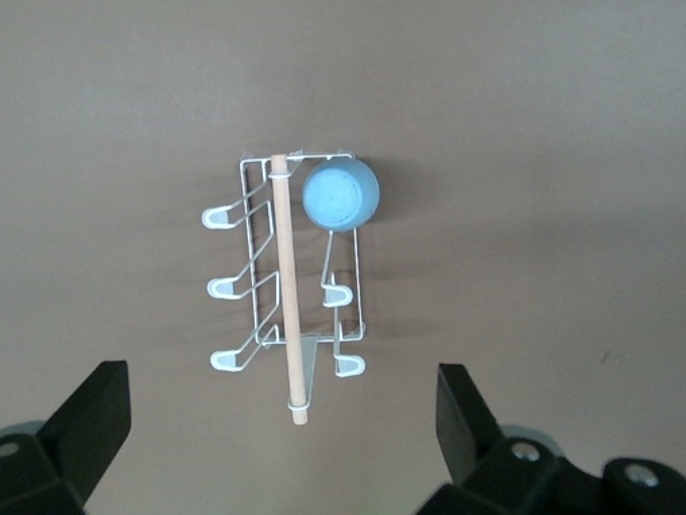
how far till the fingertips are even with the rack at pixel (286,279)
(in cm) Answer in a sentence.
Looking down the gripper's axis, the fingertips are behind the rack at pixel (286,279) by 29.5 centimeters.
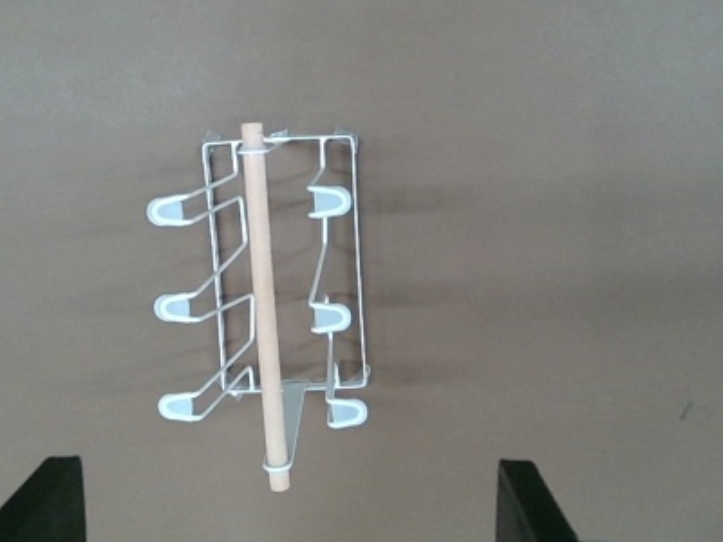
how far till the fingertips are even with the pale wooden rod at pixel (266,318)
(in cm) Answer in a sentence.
Looking down the gripper's axis, the fingertips are behind the pale wooden rod at pixel (266,318) by 29.3 centimeters.
